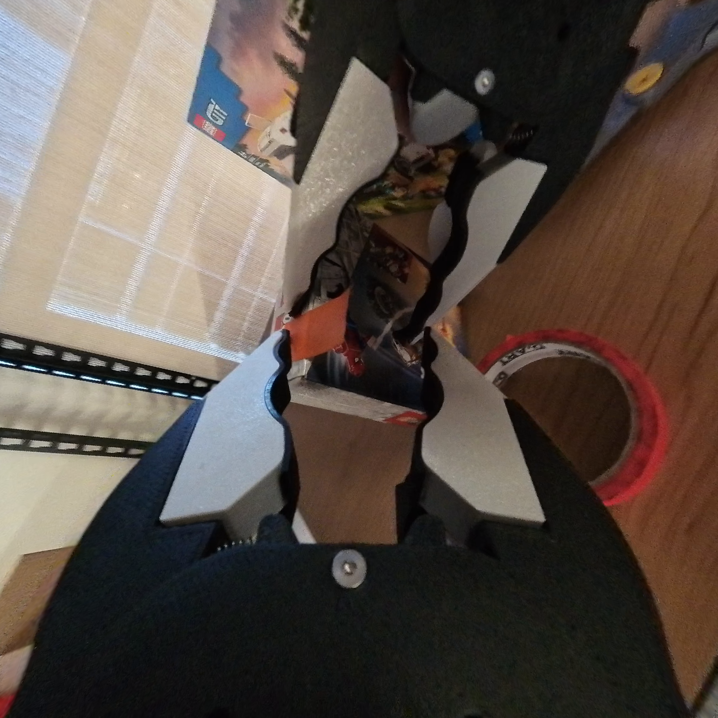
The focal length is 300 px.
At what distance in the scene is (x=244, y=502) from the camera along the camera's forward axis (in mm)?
64

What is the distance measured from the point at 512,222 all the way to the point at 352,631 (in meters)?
0.14

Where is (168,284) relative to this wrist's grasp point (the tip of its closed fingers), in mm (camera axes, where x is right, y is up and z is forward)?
(-309, 107, 337)

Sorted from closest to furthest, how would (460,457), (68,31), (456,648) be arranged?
(456,648) < (460,457) < (68,31)

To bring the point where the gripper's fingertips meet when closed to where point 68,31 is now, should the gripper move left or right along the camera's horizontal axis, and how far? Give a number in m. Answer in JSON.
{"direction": "left", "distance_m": 0.352}

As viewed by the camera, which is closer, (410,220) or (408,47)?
(408,47)

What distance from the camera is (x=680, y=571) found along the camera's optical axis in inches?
5.10

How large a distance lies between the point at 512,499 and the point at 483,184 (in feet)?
0.37

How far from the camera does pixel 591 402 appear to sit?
0.17 metres

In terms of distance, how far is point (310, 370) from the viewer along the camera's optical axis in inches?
5.45

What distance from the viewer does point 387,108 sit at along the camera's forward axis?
0.10 metres

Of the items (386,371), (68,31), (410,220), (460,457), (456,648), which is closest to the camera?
(456,648)

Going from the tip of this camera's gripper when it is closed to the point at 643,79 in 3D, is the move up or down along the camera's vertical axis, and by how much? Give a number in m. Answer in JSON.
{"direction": "up", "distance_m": 0.154}

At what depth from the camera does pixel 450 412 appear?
8.6 centimetres

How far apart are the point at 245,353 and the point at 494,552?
59.0cm

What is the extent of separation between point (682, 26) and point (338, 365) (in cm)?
28.0

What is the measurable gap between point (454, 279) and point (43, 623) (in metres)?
0.16

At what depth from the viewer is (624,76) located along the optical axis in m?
0.10

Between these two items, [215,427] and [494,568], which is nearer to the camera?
[494,568]

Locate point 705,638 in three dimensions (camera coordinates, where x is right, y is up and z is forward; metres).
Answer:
(0.138, -0.111, 0.120)

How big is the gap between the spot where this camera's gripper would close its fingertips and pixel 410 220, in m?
0.25

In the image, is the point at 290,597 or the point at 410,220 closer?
the point at 290,597

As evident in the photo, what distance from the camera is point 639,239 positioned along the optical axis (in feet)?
0.57

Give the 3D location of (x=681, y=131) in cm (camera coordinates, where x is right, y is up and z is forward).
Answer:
(18.4, 13.0, 17.2)

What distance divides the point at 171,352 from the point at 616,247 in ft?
1.93

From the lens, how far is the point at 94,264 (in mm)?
435

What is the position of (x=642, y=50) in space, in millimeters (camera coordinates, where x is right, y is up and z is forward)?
(189, 206, 201)
